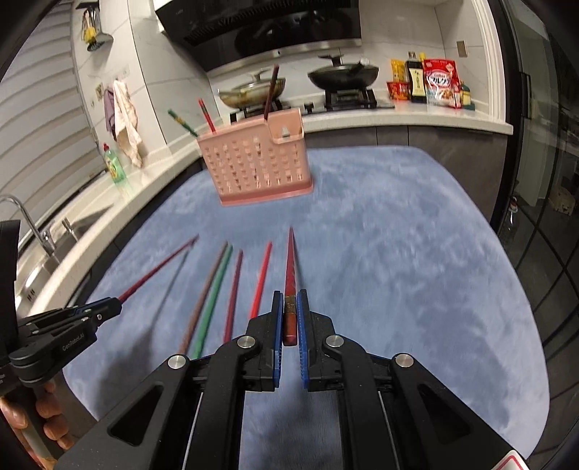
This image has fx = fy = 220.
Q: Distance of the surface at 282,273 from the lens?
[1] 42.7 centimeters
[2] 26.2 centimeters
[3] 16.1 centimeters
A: 2
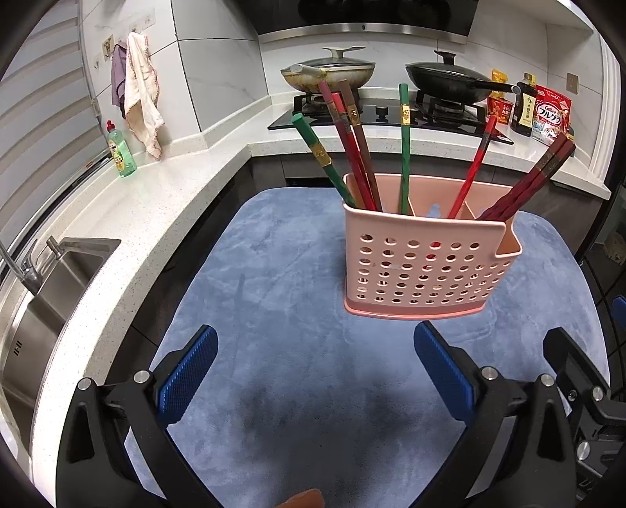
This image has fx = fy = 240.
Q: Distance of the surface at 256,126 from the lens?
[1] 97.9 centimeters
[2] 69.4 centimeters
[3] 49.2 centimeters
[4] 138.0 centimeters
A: 2
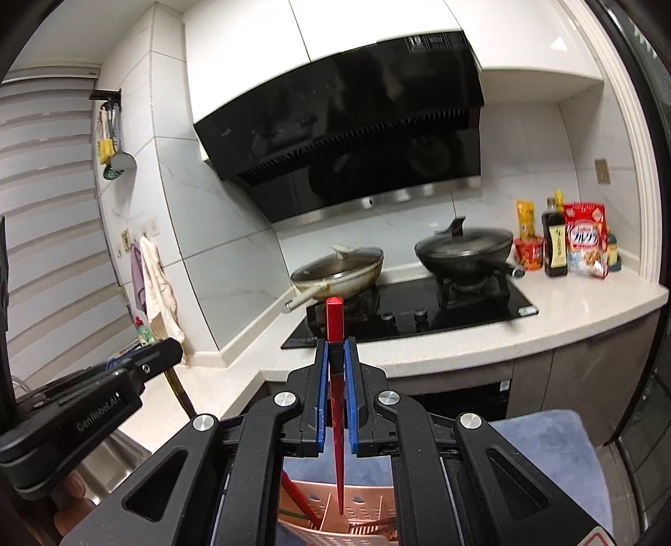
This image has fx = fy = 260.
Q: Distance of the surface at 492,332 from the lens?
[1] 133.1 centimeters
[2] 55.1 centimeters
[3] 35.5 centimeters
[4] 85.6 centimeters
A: 2
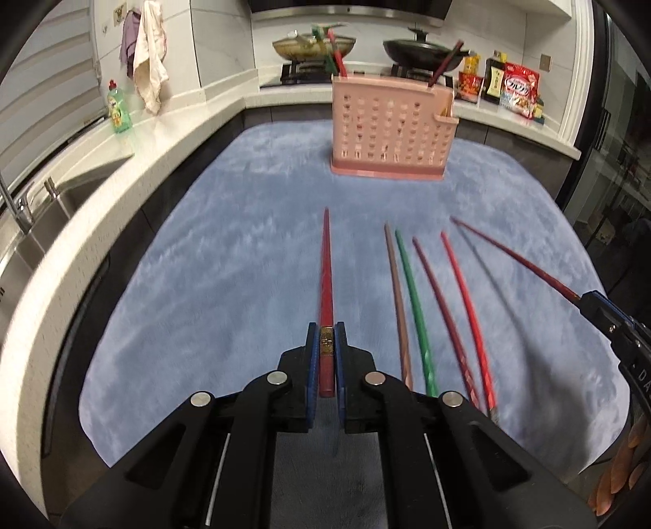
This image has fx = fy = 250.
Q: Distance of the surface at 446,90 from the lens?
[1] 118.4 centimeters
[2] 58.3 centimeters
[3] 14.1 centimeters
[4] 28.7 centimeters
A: 4
